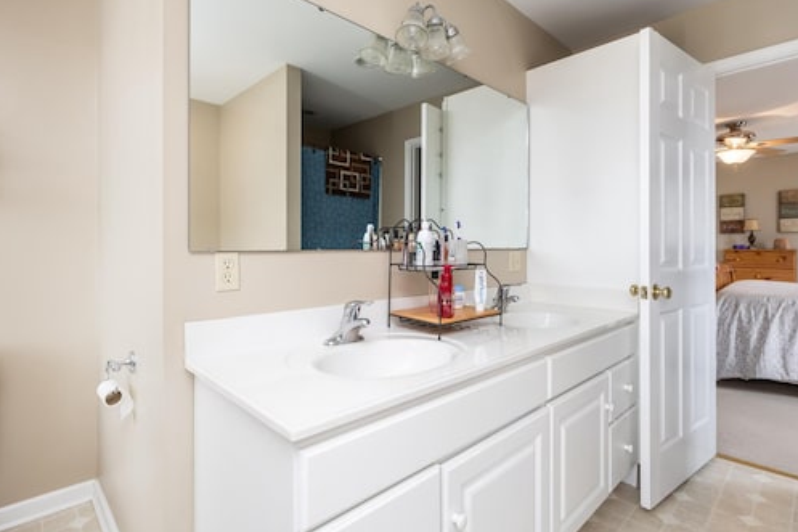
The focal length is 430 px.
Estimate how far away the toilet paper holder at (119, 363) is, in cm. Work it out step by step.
Edge pixels: (105, 367), (137, 362)
Real size ≈ 10.7 cm
Size in pixels = √((137 - 105)² + (367 - 362)²) = 32 px
Depth = focal length · real size / size in pixels = 430 · 10.7 / 32 = 143.8 cm
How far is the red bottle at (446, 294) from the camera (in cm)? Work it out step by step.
Edge pixels: (445, 264), (445, 318)
Real size ≈ 19.2 cm
Size in pixels = 318 - 264 = 54 px
Depth = focal length · real size / size in pixels = 430 · 19.2 / 54 = 152.9 cm
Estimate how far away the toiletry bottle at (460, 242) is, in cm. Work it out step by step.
Edge pixels: (459, 220), (459, 264)
Real size ≈ 17.4 cm
Size in pixels = 264 - 220 = 44 px
Depth = focal length · real size / size in pixels = 430 · 17.4 / 44 = 170.0 cm
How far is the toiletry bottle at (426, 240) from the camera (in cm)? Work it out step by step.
Edge pixels: (428, 220), (423, 266)
Real size ≈ 16.8 cm
Size in pixels = √((428 - 423)² + (266 - 220)²) = 46 px
Depth = focal length · real size / size in pixels = 430 · 16.8 / 46 = 157.0 cm
